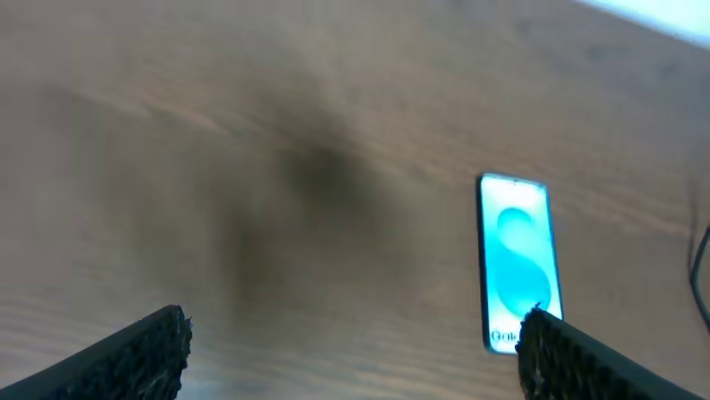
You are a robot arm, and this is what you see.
[request] What is the remaining forward travel for the fingers to reach the phone?
Options: 42.7 centimetres | 10.5 centimetres | 21.2 centimetres
[reply] 21.2 centimetres
[request] Does the phone lie left or right of the jaws?
Options: left | right
[reply] right
